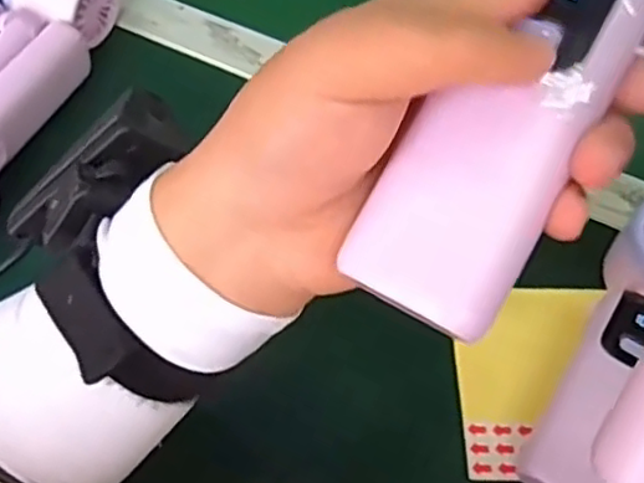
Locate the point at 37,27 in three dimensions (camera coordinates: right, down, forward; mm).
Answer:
(-175, -132, 459)

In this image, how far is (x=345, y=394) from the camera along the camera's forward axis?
483 millimetres

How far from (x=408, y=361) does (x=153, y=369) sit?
0.268 m

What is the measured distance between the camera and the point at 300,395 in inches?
18.88

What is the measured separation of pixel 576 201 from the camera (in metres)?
0.193

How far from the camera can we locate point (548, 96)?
0.188 m

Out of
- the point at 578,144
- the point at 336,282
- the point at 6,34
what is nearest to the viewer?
the point at 578,144

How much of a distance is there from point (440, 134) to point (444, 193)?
15mm

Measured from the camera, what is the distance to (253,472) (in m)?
0.473

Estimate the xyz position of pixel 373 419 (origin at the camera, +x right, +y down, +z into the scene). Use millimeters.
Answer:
(31, 109, 483)

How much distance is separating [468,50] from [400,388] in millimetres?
344

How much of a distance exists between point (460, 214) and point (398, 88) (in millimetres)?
39

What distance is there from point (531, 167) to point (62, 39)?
0.358 m

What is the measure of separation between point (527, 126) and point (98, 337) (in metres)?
0.139

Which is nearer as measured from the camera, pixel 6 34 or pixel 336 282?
pixel 336 282

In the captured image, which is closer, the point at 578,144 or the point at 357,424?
the point at 578,144

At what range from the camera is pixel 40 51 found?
447mm

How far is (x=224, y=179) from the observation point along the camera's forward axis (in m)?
0.205

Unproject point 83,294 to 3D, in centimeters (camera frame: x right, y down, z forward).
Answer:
(-7.3, 1.6, 23.3)

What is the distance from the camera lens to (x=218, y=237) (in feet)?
0.705

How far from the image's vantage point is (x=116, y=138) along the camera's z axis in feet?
0.829

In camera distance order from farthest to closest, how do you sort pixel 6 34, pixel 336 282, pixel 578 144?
pixel 6 34 → pixel 336 282 → pixel 578 144
